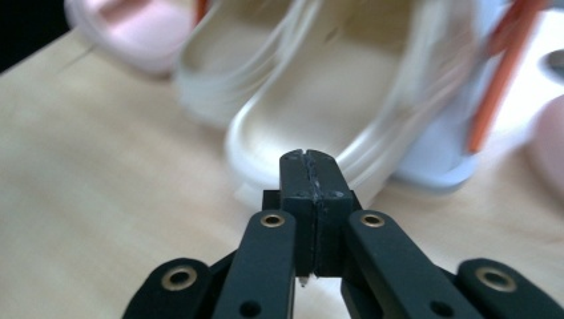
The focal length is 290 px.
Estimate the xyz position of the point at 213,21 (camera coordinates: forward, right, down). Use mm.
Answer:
(231, -55, -110)

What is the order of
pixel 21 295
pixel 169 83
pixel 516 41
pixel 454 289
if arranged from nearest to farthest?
pixel 454 289 < pixel 516 41 < pixel 21 295 < pixel 169 83

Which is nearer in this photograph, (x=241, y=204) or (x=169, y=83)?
(x=241, y=204)

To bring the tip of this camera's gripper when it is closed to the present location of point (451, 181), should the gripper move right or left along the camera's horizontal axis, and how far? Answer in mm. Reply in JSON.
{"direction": "right", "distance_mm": 97}

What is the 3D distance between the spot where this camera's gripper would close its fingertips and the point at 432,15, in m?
0.104

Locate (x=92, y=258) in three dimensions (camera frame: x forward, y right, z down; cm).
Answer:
(19.5, -12.8, 6.8)

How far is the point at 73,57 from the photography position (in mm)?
355

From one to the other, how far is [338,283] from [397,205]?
0.207 feet

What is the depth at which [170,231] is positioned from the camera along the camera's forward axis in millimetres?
198

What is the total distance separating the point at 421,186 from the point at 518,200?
5.8cm

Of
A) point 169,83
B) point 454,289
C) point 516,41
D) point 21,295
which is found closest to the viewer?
point 454,289

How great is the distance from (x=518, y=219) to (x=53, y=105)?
414mm

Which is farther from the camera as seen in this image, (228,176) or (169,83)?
(169,83)

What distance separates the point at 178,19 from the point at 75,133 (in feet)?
0.590

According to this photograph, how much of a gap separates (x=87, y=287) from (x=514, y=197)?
27.6 cm

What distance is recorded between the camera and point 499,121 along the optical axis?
214 mm

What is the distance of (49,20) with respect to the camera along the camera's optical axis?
45.8cm

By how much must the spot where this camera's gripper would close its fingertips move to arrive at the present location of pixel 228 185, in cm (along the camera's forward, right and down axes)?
(10.2, -4.8, 1.3)

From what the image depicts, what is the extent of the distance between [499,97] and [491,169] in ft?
0.162

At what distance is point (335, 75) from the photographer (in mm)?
203

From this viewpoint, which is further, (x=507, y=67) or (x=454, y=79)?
(x=454, y=79)

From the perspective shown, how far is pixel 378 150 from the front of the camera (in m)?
0.154

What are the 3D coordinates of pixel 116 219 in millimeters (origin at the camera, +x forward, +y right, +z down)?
(210, -120, 44)

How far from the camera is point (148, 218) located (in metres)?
0.207

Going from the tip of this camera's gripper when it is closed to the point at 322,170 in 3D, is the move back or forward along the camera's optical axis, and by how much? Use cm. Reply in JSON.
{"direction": "back", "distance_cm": 1.8}

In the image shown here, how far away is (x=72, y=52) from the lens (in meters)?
0.363

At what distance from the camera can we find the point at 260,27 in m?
0.252
